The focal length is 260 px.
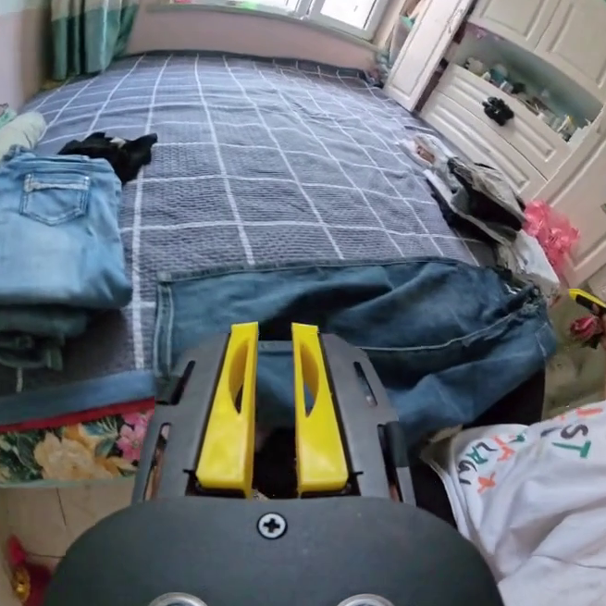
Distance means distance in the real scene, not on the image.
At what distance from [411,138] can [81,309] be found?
1.901 m

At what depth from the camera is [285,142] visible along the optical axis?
845 mm

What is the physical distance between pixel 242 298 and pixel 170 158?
1.647ft

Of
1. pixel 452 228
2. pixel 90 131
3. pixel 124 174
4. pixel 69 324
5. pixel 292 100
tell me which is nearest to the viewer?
pixel 69 324

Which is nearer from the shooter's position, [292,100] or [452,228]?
[452,228]

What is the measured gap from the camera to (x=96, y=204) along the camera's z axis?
397 millimetres

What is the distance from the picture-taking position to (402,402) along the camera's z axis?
46.8 cm

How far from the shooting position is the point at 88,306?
0.276 metres

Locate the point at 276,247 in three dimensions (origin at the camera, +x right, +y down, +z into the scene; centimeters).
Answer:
(-5.5, -11.7, 53.5)

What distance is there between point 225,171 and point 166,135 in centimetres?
28.9

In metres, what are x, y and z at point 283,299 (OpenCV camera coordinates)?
(-0.034, -0.007, 0.461)

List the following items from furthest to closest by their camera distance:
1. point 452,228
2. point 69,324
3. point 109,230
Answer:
1. point 452,228
2. point 109,230
3. point 69,324

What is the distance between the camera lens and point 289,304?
45.0 cm

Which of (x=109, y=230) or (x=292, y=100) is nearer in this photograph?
(x=109, y=230)

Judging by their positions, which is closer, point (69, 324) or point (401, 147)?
point (69, 324)

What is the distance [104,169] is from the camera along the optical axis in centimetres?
45.2

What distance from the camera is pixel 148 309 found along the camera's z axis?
366mm

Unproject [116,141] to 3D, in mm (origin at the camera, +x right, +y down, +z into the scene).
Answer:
(-518, -483, 543)

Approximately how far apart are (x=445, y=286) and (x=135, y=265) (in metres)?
0.762

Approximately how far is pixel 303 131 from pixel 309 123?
5.61 inches

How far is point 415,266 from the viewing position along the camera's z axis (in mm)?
680

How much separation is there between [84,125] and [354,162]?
1.053 m

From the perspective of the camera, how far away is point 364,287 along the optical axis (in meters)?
0.517
